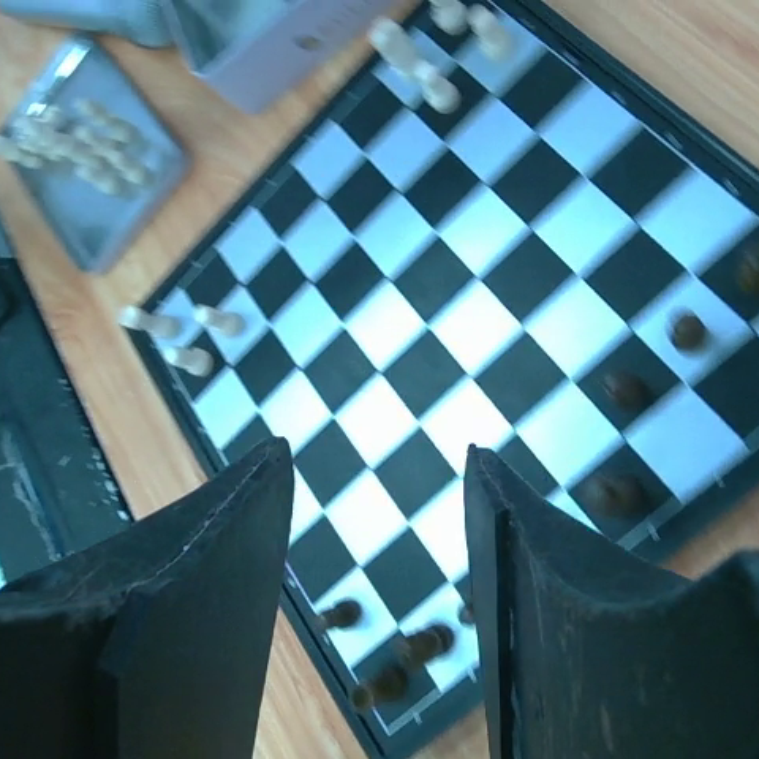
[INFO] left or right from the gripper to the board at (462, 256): right
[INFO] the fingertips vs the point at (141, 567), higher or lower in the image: higher
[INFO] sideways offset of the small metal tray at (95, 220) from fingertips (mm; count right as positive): -226
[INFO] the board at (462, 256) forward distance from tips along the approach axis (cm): 19.1
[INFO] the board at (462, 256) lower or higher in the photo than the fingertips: higher
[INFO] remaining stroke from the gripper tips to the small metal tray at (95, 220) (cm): 33.2
